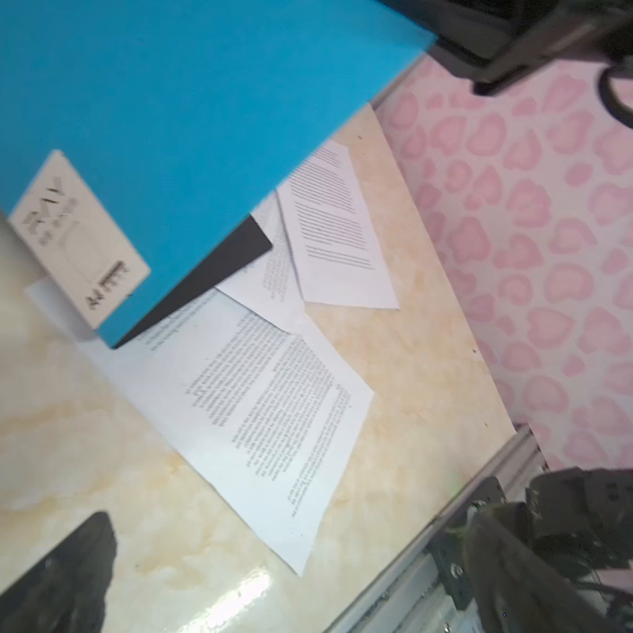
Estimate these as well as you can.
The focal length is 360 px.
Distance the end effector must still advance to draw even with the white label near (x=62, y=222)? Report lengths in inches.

5.8 in

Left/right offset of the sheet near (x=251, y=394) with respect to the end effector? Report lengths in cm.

Left: 2.9 cm

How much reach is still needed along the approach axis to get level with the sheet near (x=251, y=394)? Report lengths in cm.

21.4 cm

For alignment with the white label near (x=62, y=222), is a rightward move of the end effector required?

No

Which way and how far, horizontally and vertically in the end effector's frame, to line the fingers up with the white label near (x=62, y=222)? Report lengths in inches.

Left: 4.8 in, up: 1.7 in

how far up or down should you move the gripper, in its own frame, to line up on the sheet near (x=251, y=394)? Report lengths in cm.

Down: 11.8 cm

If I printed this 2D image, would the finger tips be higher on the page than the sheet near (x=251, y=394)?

No

